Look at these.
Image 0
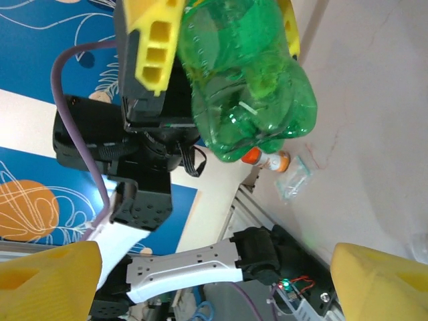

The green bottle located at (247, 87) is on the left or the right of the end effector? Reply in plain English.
From the hand's current position, the green bottle located at (247, 87) is to the right.
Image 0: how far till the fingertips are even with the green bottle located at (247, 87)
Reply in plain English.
The approach-axis offset between the TCP and the green bottle located at (247, 87) is 2.1 inches.
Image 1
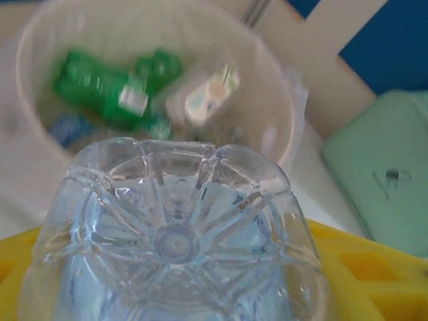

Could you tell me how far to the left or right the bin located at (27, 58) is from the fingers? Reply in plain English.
The lateral shift required before the jaws line up with the bin located at (27, 58) is 4.8 inches left.
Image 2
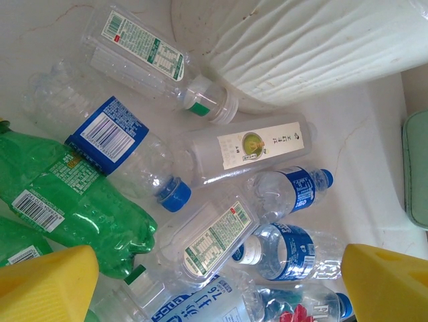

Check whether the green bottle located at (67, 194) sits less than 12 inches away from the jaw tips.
yes
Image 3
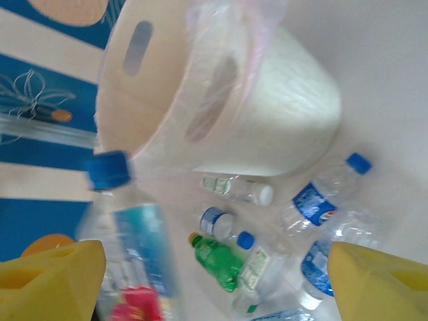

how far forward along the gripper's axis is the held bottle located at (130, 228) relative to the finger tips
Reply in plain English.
Measured along the approach axis, the fingertips are short of the held bottle located at (130, 228) by 2.5 inches.
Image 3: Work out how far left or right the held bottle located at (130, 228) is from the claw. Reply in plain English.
The TCP must translate sideways to align with the held bottle located at (130, 228), by 2.2 inches left.
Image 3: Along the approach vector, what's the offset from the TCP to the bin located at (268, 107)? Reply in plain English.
Ignoring sideways offset, the bin located at (268, 107) is ahead of the fingertips along the gripper's axis by 8.5 inches.
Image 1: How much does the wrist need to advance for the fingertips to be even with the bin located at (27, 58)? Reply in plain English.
For the fingertips to be even with the bin located at (27, 58), the arm must advance 8.1 inches.
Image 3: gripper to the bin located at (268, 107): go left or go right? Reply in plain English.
In the photo, the bin located at (268, 107) is found to the right of the gripper.
